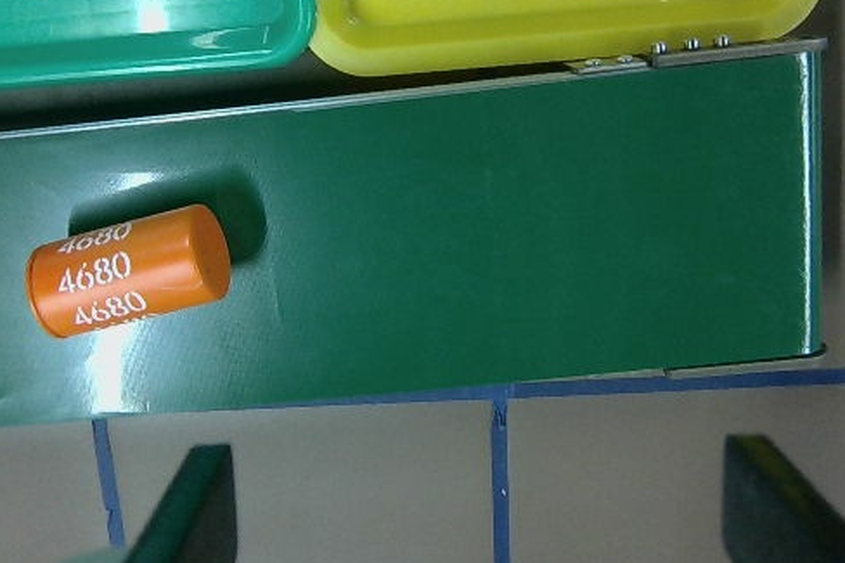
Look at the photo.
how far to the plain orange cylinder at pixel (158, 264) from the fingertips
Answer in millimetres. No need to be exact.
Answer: Roughly 242 mm
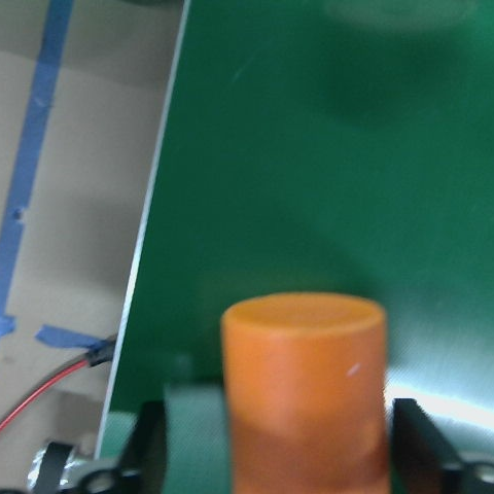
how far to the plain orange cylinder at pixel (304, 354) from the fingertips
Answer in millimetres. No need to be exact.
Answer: Roughly 50 mm
